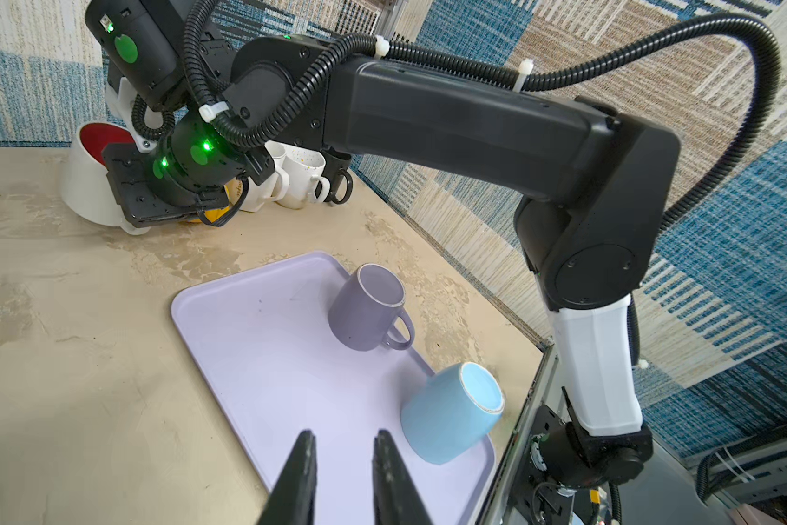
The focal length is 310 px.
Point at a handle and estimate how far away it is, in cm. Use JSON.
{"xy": [392, 343], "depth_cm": 45.3}
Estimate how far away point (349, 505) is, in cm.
30.5
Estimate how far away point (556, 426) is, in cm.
49.8
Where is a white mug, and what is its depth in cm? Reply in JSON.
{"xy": [308, 177], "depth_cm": 55.7}
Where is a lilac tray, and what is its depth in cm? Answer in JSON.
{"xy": [287, 380], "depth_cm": 36.5}
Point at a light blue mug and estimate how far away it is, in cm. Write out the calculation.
Location: (454, 411)
Edges: (408, 442), (495, 380)
Apparent span = √((495 - 408)² + (442 - 380)²) = 107 px
True span ≈ 12.3 cm
Distance from the camera = focal length · true span / apparent span = 310 · 12.3 / 107 = 35.6 cm
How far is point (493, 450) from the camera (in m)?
0.412
